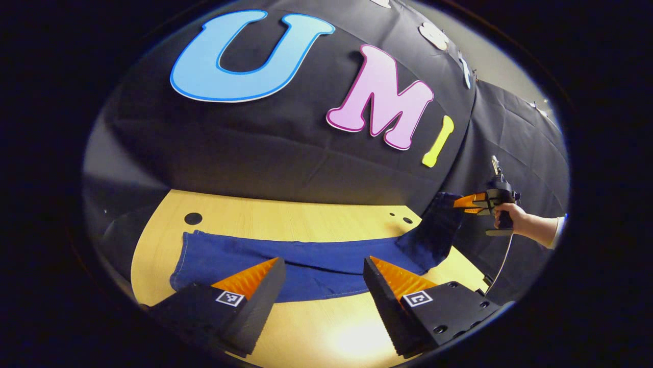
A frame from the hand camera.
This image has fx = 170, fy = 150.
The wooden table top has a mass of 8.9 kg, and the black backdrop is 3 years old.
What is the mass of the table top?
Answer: 8.9 kg
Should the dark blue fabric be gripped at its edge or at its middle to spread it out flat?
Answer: Edge
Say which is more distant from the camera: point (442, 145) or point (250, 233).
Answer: point (442, 145)
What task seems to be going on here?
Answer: Folding or spreading out clothing
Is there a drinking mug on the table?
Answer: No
